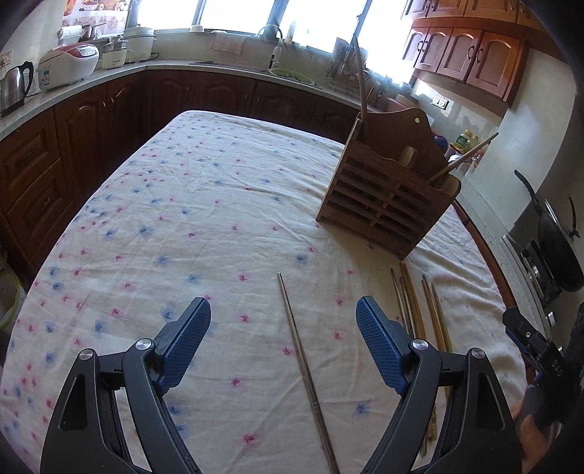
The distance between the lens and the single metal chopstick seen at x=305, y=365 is 15.9cm.
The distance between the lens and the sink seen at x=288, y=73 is 119.7cm.
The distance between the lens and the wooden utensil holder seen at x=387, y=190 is 23.4cm.
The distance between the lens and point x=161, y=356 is 6.6cm.
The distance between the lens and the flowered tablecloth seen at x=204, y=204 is 25.1cm.
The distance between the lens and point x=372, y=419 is 13.2cm.
